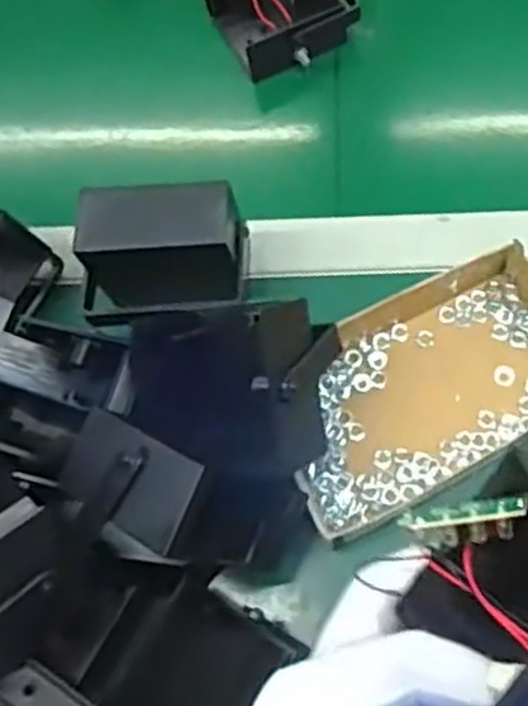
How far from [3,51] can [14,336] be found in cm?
57.0

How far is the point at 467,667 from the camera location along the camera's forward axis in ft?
0.906

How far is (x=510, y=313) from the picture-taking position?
1.578 feet

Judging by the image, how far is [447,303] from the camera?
0.491m

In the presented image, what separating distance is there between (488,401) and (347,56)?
0.474 m

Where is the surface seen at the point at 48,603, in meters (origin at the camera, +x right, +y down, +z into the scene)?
(-0.090, 0.105, 0.385)

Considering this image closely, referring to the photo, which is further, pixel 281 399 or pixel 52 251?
pixel 52 251

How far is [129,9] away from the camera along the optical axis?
765mm

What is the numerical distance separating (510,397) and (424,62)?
19.15 inches

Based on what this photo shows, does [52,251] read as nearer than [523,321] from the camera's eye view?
No

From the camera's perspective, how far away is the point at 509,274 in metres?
0.486

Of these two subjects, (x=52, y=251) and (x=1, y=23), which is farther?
(x=1, y=23)

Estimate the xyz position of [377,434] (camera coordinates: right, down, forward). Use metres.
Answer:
(0.066, 0.045, 0.472)

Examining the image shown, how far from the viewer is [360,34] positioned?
0.788 metres

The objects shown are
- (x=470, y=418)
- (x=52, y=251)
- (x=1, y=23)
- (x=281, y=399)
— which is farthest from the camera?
(x=1, y=23)

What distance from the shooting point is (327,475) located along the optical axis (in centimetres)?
46.4

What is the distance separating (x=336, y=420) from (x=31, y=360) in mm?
180

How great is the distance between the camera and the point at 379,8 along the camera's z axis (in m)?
0.772

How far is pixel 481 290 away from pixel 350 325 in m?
0.086

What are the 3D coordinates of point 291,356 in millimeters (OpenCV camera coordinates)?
(15, 1, 402)

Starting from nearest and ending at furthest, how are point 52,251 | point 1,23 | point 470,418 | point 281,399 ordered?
point 281,399, point 470,418, point 52,251, point 1,23

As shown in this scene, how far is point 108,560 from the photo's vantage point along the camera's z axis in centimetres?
47.2

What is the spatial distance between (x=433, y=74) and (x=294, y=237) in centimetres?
41.3
